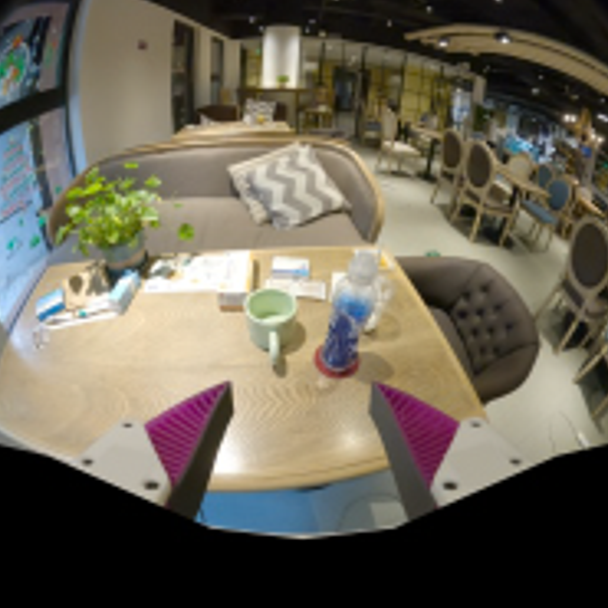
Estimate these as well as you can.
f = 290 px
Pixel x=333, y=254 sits 83 cm from the camera.
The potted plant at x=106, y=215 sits 55 cm from the camera.
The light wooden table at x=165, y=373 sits 50 cm from the camera.
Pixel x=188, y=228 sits 72 cm from the camera.
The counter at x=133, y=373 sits 49 cm from the camera.
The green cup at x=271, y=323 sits 52 cm from the camera.
